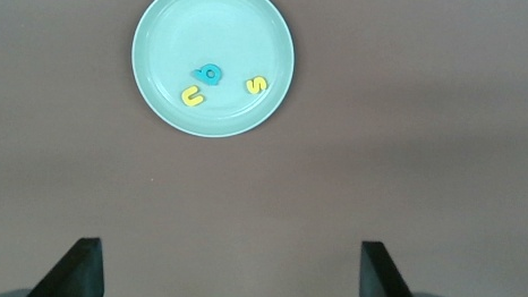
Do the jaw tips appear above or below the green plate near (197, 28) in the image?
In the image, the jaw tips are below the green plate near (197, 28).
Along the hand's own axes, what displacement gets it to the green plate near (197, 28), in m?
The gripper should go 0.069 m left, 0.092 m up and 0.400 m forward.
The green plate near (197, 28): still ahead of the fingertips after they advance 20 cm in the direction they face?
Yes.
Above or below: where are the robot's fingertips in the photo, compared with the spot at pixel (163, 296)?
In the photo, the robot's fingertips are above the spot at pixel (163, 296).
